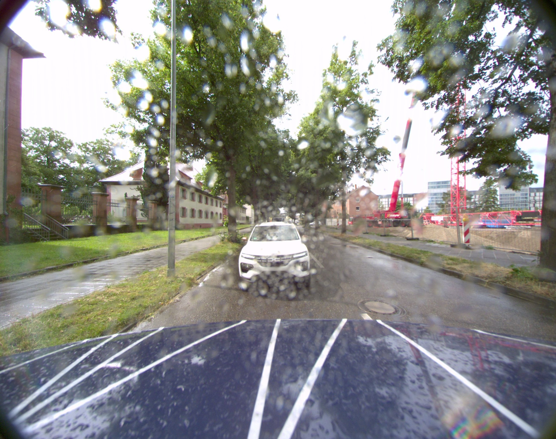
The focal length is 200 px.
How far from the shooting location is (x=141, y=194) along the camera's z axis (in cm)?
2438

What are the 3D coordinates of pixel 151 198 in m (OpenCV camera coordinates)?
(-16.07, -2.87, 24.63)

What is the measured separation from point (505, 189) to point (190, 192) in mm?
34845

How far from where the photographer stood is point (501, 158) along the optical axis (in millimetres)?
5889

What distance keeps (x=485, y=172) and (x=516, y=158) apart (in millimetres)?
719

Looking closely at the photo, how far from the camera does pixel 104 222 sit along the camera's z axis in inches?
663

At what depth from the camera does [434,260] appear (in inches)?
281

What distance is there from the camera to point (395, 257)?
328 inches

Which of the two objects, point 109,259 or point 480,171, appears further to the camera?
point 109,259

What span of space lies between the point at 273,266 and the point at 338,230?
25.7m

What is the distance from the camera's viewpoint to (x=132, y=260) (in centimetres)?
760

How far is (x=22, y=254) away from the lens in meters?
7.74

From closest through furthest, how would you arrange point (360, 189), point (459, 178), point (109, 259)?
point (459, 178) < point (109, 259) < point (360, 189)

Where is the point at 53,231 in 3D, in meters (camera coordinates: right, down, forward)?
(-14.84, 0.66, 12.82)

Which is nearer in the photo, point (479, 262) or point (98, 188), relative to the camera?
point (479, 262)

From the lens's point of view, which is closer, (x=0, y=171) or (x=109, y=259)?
(x=109, y=259)

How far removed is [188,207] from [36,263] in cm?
2735

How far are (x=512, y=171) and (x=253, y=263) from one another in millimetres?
8117

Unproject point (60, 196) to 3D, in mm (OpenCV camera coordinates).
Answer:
(-15068, -1767, 13474)

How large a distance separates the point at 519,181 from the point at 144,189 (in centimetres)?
3048

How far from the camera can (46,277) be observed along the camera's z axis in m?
5.28

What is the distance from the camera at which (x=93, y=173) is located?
116ft

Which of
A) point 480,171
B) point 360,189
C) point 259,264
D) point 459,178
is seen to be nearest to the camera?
point 259,264
